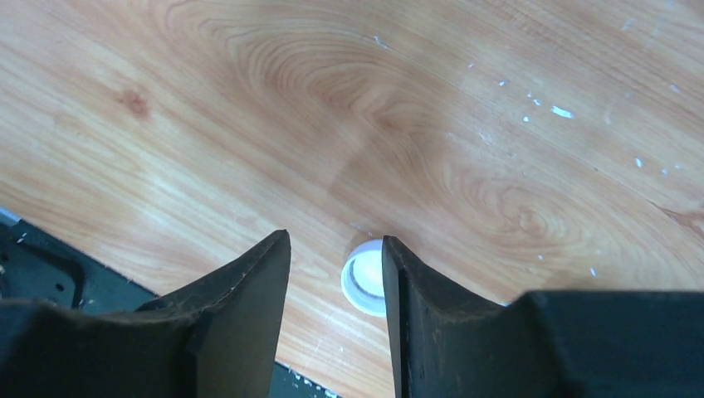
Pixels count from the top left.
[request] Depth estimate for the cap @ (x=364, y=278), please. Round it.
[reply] About 8in.
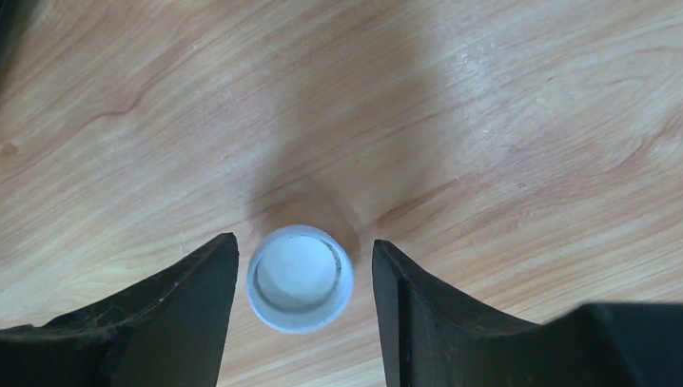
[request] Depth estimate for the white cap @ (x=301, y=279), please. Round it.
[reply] About 6in.
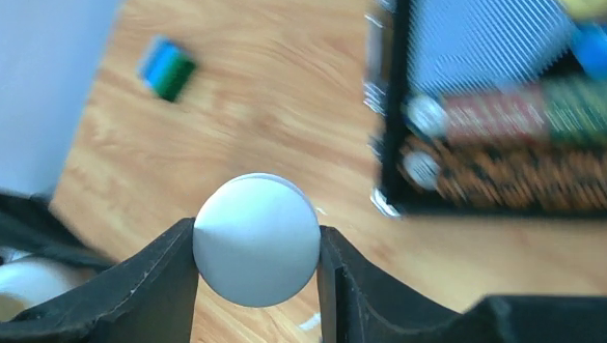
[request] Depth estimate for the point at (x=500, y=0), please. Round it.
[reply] About 14in.
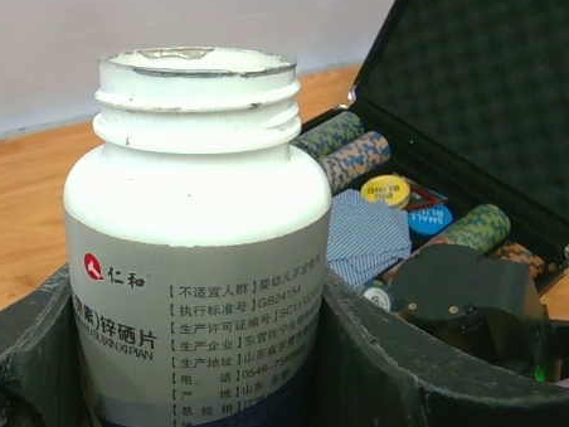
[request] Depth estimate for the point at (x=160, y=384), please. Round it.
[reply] About 4in.
